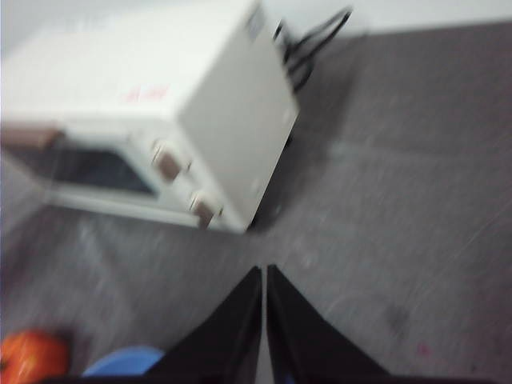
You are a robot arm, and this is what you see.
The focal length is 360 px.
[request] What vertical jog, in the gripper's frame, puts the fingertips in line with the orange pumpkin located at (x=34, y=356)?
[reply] Down: 21.3 cm
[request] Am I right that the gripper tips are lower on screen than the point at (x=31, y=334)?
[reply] No
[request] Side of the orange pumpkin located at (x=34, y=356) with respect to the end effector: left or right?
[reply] Left!
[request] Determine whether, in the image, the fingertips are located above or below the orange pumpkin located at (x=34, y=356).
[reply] Above
